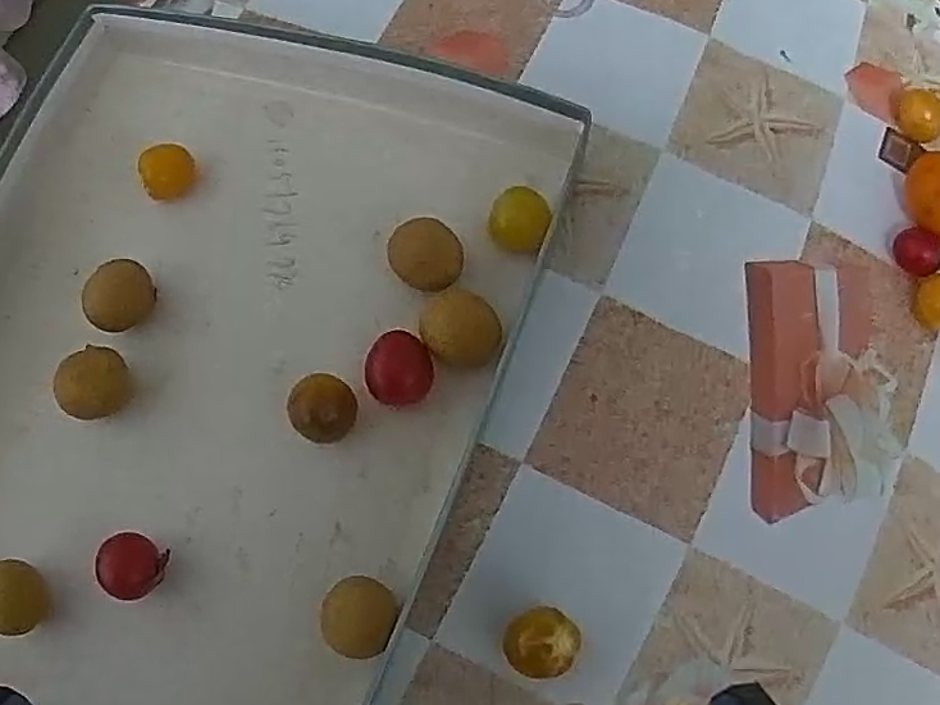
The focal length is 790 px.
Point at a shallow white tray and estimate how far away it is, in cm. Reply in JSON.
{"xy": [461, 414], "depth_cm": 26.3}
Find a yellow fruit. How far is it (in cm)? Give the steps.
Position in the image: (541, 640)
Edges: (504, 627), (577, 656)
Size in pixels = sqrt((577 - 504)**2 + (656 - 627)**2) = 79 px
Real size ~ 2.5 cm
Distance from the camera = focal length * real size / size in pixels = 790 * 2.5 / 79 = 25.0 cm
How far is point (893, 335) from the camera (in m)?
0.240
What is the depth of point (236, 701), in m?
0.262
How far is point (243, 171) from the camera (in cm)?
28.5
